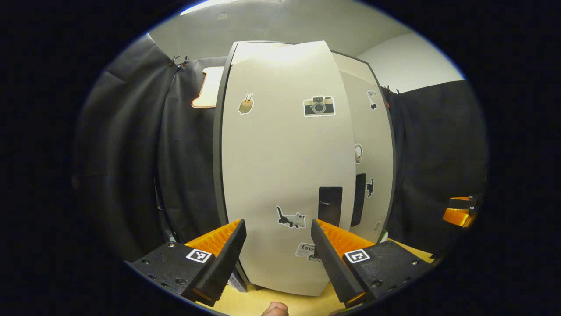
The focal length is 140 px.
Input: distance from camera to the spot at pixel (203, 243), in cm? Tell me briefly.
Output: Estimated at 8.2cm.
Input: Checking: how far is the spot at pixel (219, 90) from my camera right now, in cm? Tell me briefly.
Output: I'd estimate 28.1cm.
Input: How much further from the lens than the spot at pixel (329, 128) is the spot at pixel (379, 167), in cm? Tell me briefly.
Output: The gap is 12.3cm.
